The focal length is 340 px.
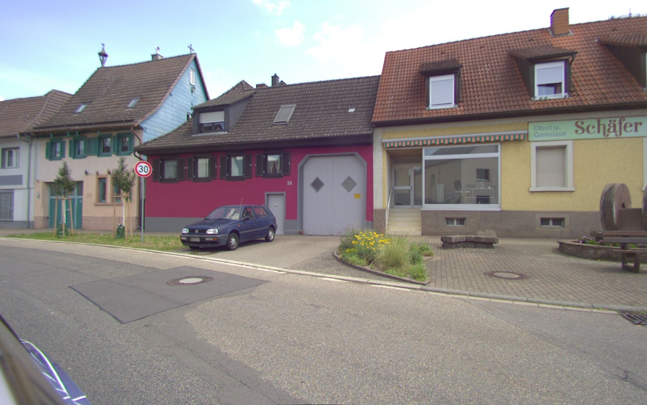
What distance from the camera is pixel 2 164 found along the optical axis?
74.8 ft

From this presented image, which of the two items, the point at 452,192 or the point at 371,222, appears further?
the point at 452,192

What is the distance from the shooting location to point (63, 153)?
21.1 metres

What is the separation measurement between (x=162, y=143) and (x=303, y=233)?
9.26 m

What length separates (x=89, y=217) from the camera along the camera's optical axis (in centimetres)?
2012

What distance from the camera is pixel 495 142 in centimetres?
1323

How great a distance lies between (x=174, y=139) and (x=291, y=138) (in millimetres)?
7330

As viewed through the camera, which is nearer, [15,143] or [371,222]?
[371,222]

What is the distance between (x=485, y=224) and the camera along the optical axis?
13.2m

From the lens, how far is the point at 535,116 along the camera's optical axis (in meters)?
12.8

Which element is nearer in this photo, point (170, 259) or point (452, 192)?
point (170, 259)

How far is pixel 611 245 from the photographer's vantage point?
26.1 feet

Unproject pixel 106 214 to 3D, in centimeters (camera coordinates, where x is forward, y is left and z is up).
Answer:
(1973, 1241, -74)

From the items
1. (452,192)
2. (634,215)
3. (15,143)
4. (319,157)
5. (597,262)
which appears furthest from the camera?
(15,143)

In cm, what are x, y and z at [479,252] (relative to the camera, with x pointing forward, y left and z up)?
(928, -445, -138)

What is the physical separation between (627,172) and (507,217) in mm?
4093

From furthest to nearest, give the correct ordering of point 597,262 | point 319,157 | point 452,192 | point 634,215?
1. point 452,192
2. point 319,157
3. point 634,215
4. point 597,262

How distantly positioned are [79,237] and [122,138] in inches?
255

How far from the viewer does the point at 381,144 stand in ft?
48.2

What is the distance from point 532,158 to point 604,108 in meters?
2.73

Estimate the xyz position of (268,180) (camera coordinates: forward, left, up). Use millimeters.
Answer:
(16411, 2423, 996)

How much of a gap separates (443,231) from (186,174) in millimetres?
13171

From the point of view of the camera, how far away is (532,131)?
1280 cm
